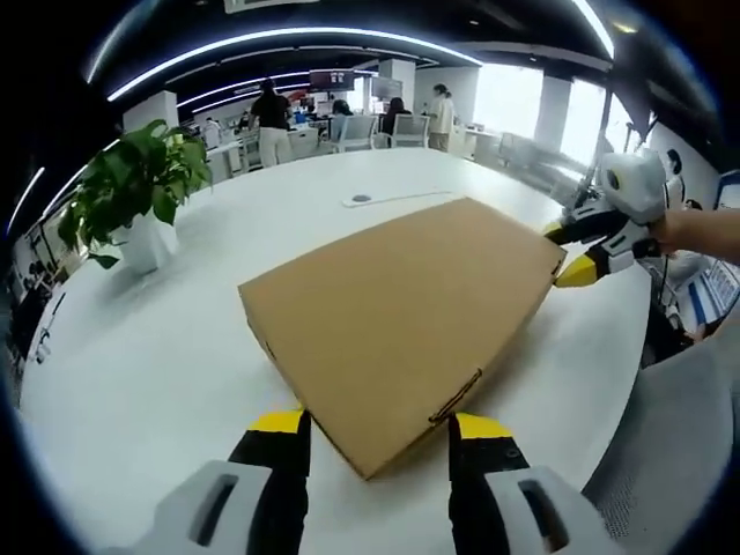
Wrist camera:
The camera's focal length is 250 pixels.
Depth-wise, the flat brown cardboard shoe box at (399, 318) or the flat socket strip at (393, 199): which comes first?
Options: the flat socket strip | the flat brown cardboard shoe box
the flat brown cardboard shoe box
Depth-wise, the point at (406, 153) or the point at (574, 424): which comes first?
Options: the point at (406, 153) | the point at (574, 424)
the point at (574, 424)
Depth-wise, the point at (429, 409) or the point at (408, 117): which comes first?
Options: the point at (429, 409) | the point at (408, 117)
the point at (429, 409)
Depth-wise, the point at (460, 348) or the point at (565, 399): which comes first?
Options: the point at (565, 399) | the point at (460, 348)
the point at (460, 348)
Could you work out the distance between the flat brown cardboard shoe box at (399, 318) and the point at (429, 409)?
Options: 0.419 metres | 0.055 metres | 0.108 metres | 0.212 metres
0.055 metres
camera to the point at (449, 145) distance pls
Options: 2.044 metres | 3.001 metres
3.001 metres
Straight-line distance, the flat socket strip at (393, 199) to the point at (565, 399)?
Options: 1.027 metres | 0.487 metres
0.487 metres
